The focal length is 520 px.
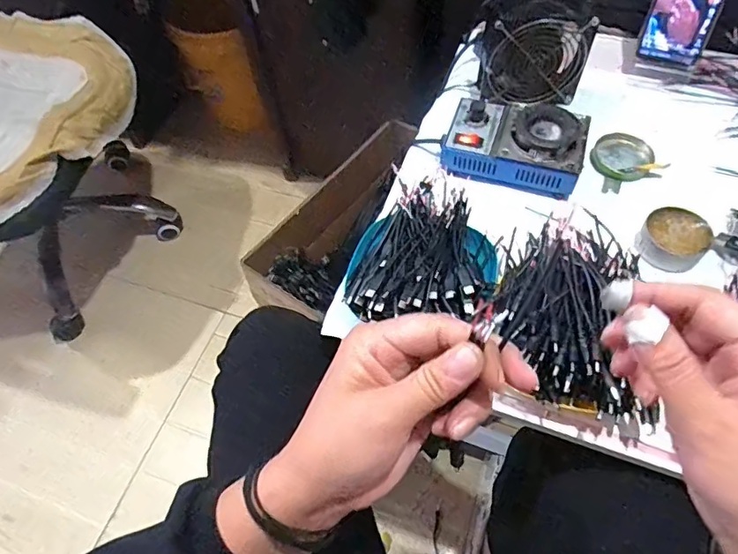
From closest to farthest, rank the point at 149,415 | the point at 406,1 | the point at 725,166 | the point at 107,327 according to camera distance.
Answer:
the point at 725,166
the point at 406,1
the point at 149,415
the point at 107,327

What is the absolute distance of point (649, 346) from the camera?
0.790 ft

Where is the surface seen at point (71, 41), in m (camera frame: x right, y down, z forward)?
(-0.549, -0.434, 0.955)

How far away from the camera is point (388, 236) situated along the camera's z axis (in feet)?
1.63

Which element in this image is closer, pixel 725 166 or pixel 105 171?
pixel 725 166

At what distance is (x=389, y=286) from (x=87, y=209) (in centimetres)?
95.1

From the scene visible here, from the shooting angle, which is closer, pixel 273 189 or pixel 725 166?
pixel 725 166

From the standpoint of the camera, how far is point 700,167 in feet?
1.93

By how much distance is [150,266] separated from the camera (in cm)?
119.0

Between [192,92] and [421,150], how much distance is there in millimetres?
968

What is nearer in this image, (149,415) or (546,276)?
(546,276)

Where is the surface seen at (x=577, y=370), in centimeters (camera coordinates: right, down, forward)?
(16.6, 7.4, 41.0)

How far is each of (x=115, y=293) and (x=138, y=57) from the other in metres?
0.55

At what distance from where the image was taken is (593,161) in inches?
23.14

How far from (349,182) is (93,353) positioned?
65.4 cm

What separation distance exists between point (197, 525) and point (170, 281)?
989 mm

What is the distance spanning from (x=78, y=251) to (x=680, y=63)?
1.16 meters

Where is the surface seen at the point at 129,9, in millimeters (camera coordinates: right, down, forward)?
(-507, -565, 1092)

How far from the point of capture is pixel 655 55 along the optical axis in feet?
2.14

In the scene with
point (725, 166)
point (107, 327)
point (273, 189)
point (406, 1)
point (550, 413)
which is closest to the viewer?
point (550, 413)

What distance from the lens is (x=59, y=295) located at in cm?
109.7

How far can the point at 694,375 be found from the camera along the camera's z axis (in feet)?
0.75

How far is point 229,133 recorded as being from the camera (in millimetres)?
1489
